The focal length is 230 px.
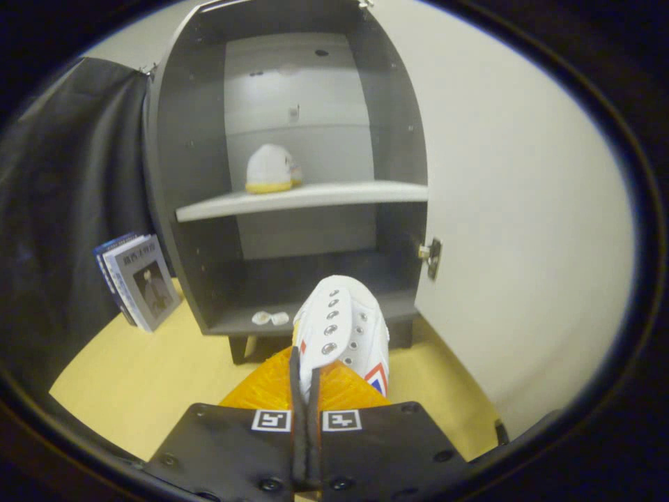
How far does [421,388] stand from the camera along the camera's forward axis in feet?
0.968

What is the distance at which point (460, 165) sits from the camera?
21.3 centimetres

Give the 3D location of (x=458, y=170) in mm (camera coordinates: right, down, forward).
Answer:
(143, -105, 218)

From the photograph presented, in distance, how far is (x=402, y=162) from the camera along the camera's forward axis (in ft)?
1.179

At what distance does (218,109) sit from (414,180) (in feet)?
1.426

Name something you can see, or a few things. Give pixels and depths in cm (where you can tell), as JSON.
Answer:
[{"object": "white shoe", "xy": [343, 328]}, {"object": "yellow floor", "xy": [155, 376], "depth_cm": 27.8}, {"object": "shoe cabinet", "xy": [294, 174], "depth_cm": 30.8}]

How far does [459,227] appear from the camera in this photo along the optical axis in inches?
9.24

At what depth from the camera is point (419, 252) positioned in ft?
1.015

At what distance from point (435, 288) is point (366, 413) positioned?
9.98 inches

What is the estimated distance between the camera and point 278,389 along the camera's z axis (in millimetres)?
90

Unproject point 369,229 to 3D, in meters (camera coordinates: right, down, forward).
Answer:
(0.088, -0.063, 0.563)

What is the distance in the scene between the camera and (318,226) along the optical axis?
0.539 m

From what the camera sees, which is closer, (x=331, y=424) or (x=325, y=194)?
(x=331, y=424)

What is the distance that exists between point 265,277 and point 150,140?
1.180 feet

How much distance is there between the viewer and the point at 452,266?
252 millimetres

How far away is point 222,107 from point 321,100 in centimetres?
23.3

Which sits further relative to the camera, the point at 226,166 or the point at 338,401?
the point at 226,166

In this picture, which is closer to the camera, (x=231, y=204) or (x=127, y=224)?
(x=231, y=204)
